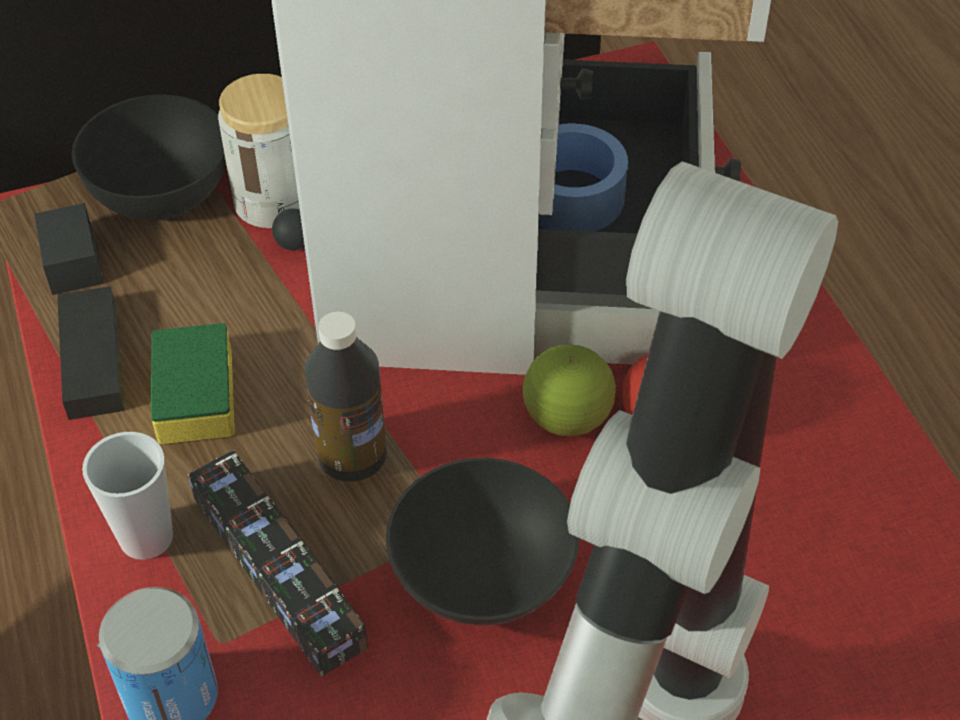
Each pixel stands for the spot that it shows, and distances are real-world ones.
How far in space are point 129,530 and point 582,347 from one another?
0.425 meters

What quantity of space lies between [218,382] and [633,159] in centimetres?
45.2

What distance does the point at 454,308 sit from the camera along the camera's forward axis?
1.355 meters

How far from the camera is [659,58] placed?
1.723m

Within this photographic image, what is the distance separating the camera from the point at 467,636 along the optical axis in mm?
1237

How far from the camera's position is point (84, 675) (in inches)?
86.93

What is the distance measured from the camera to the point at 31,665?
221.9cm

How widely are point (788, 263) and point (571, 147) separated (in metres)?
0.753

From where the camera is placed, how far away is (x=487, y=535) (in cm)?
129.6

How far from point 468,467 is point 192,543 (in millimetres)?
248

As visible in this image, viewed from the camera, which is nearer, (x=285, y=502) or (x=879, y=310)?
(x=285, y=502)

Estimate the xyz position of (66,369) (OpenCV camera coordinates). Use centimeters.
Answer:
(-38.3, 0.9, 139.0)

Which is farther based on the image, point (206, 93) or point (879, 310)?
point (879, 310)

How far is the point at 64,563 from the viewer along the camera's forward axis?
91.89 inches

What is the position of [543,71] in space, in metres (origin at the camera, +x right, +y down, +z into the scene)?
(0.049, -0.222, 1.157)

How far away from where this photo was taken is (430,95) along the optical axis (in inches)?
46.02
